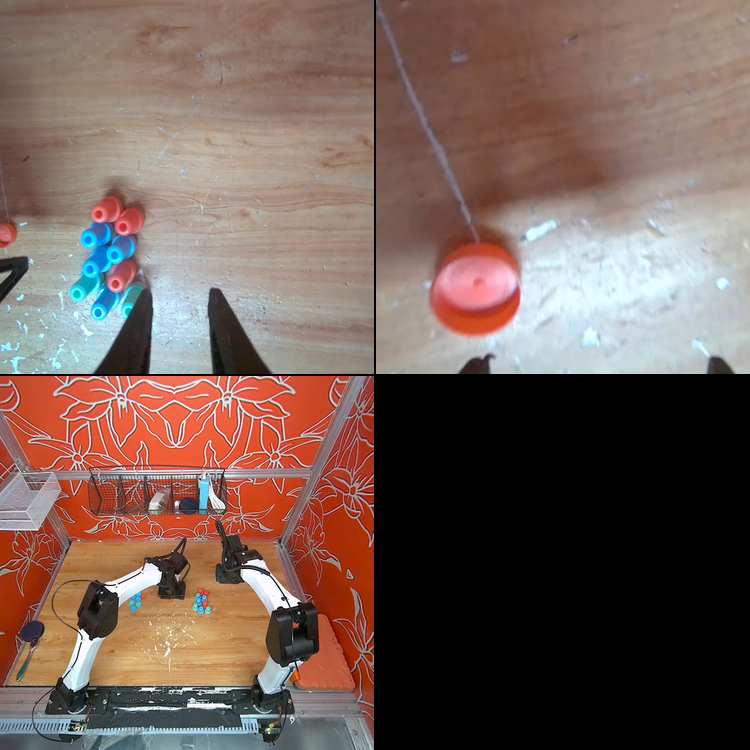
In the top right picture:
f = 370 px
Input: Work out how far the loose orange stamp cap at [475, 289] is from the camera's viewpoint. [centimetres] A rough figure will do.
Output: ~12 centimetres
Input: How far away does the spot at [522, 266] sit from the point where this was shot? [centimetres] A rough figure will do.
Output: ~12 centimetres
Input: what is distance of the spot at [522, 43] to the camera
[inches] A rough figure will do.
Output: ~4 inches
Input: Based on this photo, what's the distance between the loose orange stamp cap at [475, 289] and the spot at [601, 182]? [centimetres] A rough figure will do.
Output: ~5 centimetres
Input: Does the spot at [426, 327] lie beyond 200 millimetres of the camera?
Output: No
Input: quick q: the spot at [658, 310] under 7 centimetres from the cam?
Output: No
